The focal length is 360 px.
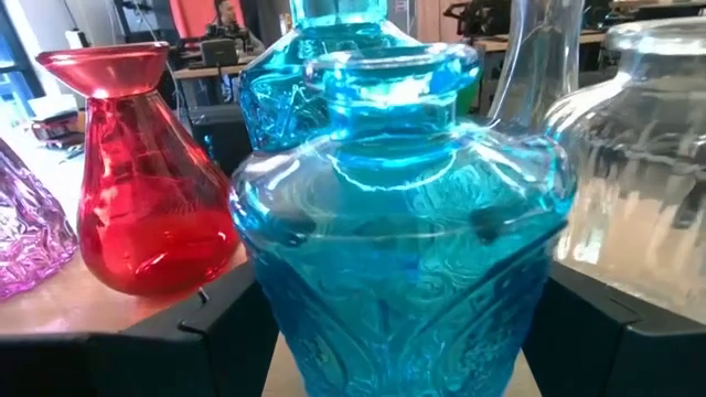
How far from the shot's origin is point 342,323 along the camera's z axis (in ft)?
0.220

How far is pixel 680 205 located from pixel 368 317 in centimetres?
8.7

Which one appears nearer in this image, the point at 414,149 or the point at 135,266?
the point at 414,149

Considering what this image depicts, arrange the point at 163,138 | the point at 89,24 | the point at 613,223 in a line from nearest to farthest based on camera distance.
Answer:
the point at 613,223
the point at 163,138
the point at 89,24

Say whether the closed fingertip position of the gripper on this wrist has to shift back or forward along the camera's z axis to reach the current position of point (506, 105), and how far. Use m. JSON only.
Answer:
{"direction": "forward", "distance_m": 0.050}

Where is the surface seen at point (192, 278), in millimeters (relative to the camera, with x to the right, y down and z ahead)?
(-70, 34, 150)

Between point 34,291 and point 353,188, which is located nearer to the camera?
point 353,188

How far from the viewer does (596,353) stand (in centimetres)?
6.7

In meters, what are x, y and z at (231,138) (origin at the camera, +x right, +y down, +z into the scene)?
(-0.978, -0.447, 2.706)

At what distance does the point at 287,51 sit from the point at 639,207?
4.72 inches

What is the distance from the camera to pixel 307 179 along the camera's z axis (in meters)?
0.064

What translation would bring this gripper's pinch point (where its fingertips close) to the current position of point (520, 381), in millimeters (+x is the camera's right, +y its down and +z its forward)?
(39, 38, 1)

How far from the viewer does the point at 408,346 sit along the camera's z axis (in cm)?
6.8

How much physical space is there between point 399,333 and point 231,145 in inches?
113.35

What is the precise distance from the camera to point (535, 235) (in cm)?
5.8

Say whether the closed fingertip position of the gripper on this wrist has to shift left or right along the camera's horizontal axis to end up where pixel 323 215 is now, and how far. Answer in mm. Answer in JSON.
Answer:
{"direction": "left", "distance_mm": 17}

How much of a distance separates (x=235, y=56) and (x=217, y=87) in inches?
13.44

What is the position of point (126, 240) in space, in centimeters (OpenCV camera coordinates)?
(-9.3, 1.7, 14.0)

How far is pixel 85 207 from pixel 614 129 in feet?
0.614

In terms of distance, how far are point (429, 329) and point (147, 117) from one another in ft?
0.432

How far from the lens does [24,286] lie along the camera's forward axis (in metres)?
0.167

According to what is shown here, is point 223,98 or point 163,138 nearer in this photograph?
point 163,138

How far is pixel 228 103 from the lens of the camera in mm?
2935

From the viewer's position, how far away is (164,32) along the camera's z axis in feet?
9.626

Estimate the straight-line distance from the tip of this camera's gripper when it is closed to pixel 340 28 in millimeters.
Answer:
79

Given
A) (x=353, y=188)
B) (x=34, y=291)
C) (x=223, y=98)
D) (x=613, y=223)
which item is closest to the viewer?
(x=353, y=188)

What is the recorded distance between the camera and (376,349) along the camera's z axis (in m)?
0.069
